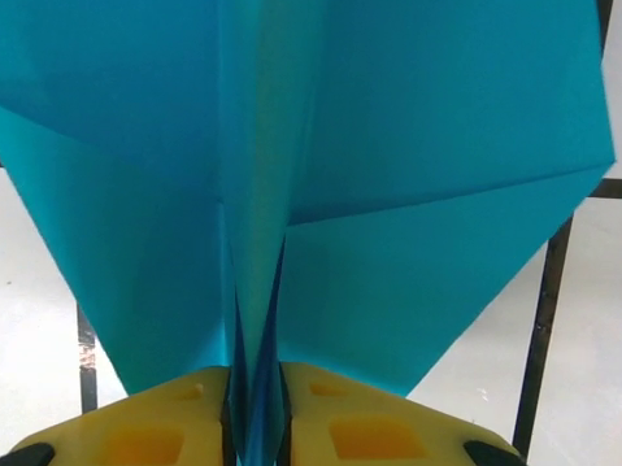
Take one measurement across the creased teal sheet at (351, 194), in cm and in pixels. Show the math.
Physical span ≈ 11.0 cm
Edges: (20, 194), (587, 194)
Apparent span = 587 − 20 = 567 px
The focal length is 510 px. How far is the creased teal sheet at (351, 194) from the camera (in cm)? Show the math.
Distance from the camera = focal length × physical span ÷ apparent span = 510 × 11.0 ÷ 567 = 9.9 cm
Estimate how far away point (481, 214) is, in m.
0.099
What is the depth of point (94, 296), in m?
0.101
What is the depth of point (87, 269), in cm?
10.0
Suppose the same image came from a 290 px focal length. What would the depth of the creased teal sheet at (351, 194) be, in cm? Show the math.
Distance from the camera = focal length × physical span ÷ apparent span = 290 × 11.0 ÷ 567 = 5.6 cm
